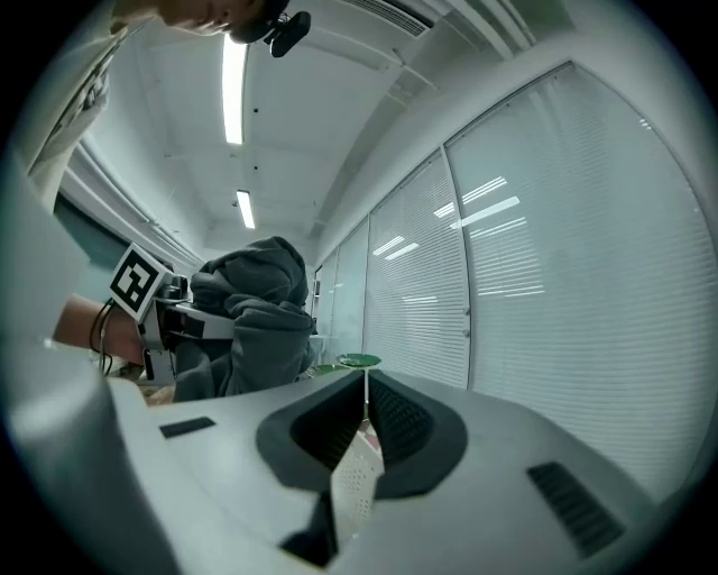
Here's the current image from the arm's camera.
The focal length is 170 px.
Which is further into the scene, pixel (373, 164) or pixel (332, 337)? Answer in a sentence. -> Of pixel (373, 164) and pixel (332, 337), the camera is farther from pixel (332, 337).
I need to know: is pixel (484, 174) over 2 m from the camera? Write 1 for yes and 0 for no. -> 0
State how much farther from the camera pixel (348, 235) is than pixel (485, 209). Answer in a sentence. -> The distance from the camera to pixel (348, 235) exceeds that to pixel (485, 209) by 1.73 m.
